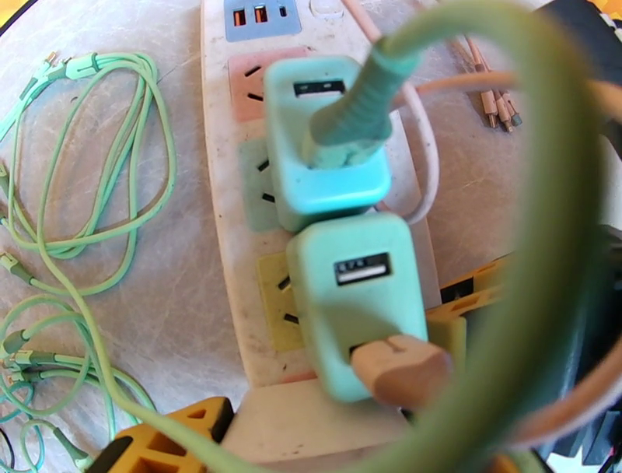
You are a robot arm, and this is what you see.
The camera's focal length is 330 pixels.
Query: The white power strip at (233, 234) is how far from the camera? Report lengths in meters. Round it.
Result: 0.11 m.
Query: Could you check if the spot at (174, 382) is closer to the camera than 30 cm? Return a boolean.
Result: True
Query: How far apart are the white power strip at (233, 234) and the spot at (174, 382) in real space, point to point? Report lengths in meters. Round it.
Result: 0.08 m.
